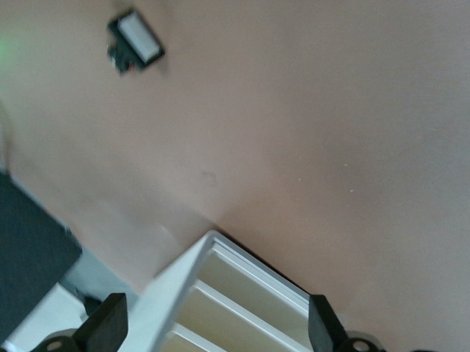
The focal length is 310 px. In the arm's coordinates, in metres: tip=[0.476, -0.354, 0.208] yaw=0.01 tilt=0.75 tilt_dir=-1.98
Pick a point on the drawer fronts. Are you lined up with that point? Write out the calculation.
Drawer fronts: at (235, 319)
Going straight down, the gripper lands at: (300, 116)
Error right in the image ≈ -0.042 m
Error up in the image ≈ -0.296 m
Image right, in the arm's axes = (cos(yaw), sin(yaw)) = (cos(0.01), sin(0.01)) = (1.000, 0.010)
Image up, in the arm's axes = (-sin(yaw), cos(yaw)) = (-0.010, 1.000)
Move = error right · image right + error up · image up = -0.042 · (1.000, 0.010) + (-0.296) · (-0.010, 1.000) = (-0.039, -0.296) m
New position = tip + move = (0.476, -0.354) + (-0.039, -0.296) = (0.437, -0.650) m
Distance to move = √((-0.039)² + (-0.296)²) = 0.299 m
Lined up (within 0.02 m)? 0.299 ≥ 0.02, so no
